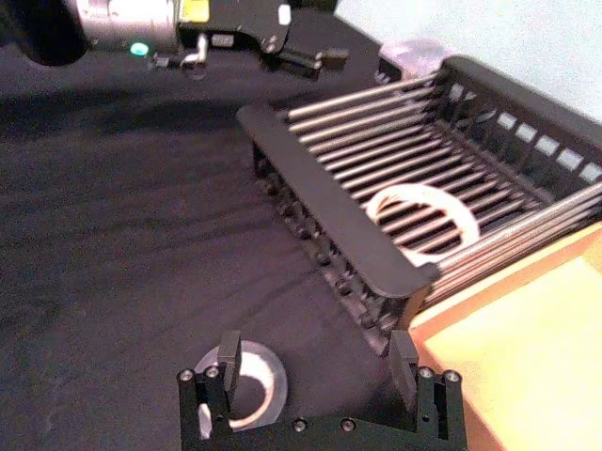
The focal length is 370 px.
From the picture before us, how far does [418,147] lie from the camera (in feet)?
1.33

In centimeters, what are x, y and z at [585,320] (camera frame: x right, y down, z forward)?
(21.2, 6.8, 27.6)

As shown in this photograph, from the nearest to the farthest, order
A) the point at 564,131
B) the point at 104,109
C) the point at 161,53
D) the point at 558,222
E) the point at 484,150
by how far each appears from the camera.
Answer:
the point at 558,222 → the point at 564,131 → the point at 161,53 → the point at 484,150 → the point at 104,109

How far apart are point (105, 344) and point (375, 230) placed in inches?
8.08

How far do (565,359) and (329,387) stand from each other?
0.17 m

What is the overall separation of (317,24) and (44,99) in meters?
0.47

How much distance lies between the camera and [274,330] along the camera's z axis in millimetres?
271

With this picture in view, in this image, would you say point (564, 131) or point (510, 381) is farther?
point (564, 131)

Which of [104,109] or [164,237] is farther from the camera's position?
[104,109]

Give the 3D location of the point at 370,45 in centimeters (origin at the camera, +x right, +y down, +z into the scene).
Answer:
(11.4, -31.8, 63.0)

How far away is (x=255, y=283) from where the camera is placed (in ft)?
0.98

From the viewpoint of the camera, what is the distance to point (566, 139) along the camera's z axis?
0.31 m

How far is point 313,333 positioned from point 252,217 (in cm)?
13.0

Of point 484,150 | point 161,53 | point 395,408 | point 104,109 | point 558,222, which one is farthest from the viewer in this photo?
point 104,109

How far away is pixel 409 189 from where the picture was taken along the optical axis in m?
0.34

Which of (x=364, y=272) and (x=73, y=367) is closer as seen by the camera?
(x=364, y=272)

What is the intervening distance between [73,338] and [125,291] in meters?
0.05

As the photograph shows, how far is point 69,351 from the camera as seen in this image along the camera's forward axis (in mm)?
258

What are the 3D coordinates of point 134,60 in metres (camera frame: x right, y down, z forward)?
(-0.268, -0.270, 0.581)

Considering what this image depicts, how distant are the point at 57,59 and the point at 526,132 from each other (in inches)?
18.32

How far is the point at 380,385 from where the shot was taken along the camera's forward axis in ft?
0.80

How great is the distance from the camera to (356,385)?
0.24 metres

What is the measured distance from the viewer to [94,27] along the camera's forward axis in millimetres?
314
